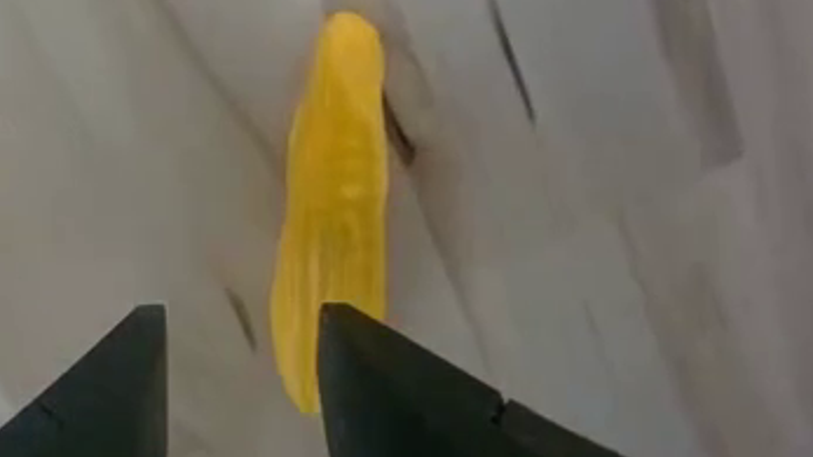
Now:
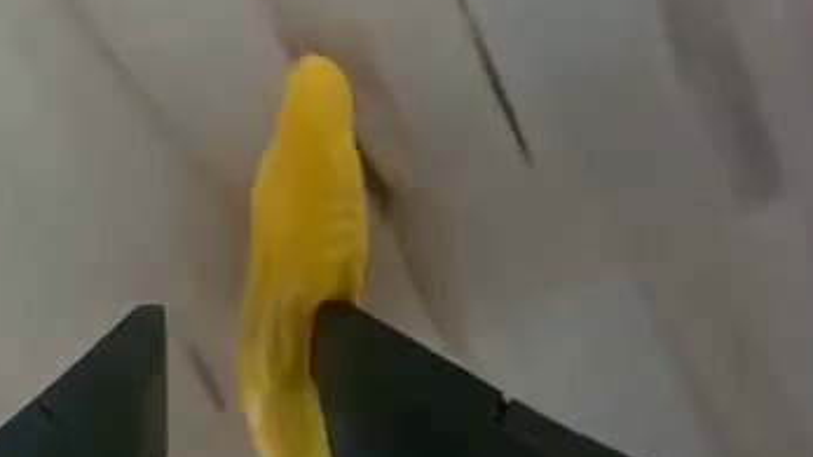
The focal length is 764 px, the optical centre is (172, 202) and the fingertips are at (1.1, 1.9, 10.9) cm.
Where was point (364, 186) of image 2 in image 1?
[387, 142]
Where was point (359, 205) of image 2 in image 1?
[380, 161]
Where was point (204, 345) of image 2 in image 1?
[242, 288]
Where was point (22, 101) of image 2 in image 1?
[88, 60]
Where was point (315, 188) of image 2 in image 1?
[341, 145]
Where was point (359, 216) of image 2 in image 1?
[380, 173]
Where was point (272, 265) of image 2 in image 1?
[303, 220]
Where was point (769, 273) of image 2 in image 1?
[728, 230]
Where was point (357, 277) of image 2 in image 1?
[378, 230]
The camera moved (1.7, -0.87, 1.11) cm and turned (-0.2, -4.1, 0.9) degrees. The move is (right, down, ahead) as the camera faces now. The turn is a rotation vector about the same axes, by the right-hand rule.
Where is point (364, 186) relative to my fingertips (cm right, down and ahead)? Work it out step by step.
In image 1: (387, 142)
Lens distortion: small
Corrected for the turn = (387, 142) rotated by (0.2, 4.1, -0.9) degrees = (446, 134)
Shift in x = 446 - 364 = 82 px
Pixels from centre = 446 - 172 = 274 px
Depth = (focal length * move right - pixels from centre * move ahead) / shift = (764 * 1.7 - 274 * 1.11) / 82 = (1298.8 - 304.14) / 82 = 994.66 / 82 = 12.1 cm
Right of the camera = (x - centre x) * depth / focal length = (364 - 172) * 12.1 / 764 = 3.0 cm
Down from the camera = (y - centre y) * depth / focal length = (186 - 202) * 12.1 / 764 = -0.3 cm
Offset = (right, down, depth) - fingertips = (3.0, -0.3, 12.1) - (1.1, 1.9, 10.9) = (1.9, -2.2, 1.2) cm
If I closed now, would that point be between the fingertips? no
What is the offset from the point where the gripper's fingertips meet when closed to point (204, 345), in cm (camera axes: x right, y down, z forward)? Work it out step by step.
In image 1: (242, 288)
Lens distortion: small
Corrected for the turn = (242, 288) rotated by (0.2, 4.1, -0.9) degrees = (299, 285)
Shift in x = 299 - 204 = 95 px
Pixels from centre = 299 - 172 = 127 px
Depth = (focal length * move right - pixels from centre * move ahead) / shift = (764 * 1.7 - 127 * 1.11) / 95 = (1298.8 - 140.97) / 95 = 1157.83 / 95 = 12.2 cm
Right of the camera = (x - centre x) * depth / focal length = (204 - 172) * 12.2 / 764 = 0.5 cm
Down from the camera = (y - centre y) * depth / focal length = (345 - 202) * 12.2 / 764 = 2.3 cm
Offset = (right, down, depth) - fingertips = (0.5, 2.3, 12.2) - (1.1, 1.9, 10.9) = (-0.6, 0.4, 1.3) cm
If I closed now, would that point be between the fingertips? maybe
